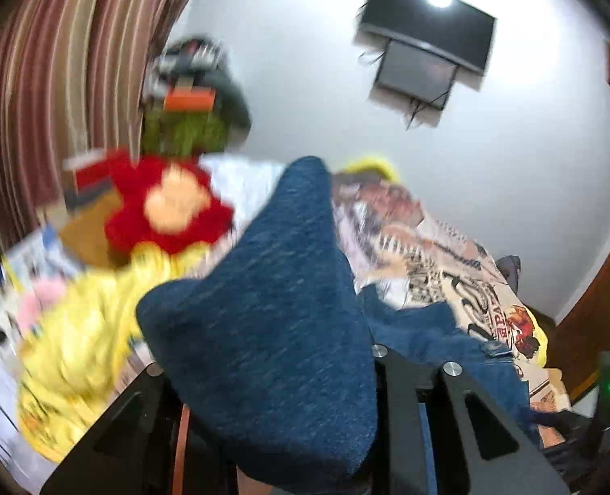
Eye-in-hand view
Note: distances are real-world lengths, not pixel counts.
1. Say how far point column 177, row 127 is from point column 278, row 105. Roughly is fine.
Best guess: 0.64 m.
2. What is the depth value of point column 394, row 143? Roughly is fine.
About 1.29 m from the camera.
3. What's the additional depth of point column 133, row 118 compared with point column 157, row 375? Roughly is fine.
1.06 m, approximately.
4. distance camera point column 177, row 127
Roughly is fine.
The depth is 1.15 m.
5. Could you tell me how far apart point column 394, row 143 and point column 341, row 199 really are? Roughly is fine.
0.91 m
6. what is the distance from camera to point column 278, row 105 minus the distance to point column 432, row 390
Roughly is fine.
Just about 1.33 m.
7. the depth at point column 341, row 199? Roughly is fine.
Around 0.64 m.
